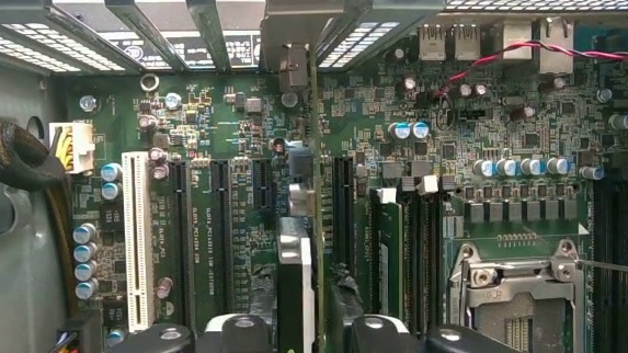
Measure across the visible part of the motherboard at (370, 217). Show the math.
True size ~ 27.1 cm
Edges: (76, 247), (593, 195)
Apparent size = sqrt((593 - 76)**2 + (247 - 195)**2) = 520 px
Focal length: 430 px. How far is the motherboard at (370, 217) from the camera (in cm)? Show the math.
Depth = focal length * true size / apparent size = 430 * 27.1 / 520 = 22.4 cm
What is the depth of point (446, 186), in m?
0.209
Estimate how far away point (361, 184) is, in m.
0.223
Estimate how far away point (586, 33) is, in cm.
21.9
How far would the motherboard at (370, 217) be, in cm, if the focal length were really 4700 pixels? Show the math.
Depth = focal length * true size / apparent size = 4700 * 27.1 / 520 = 244.9 cm
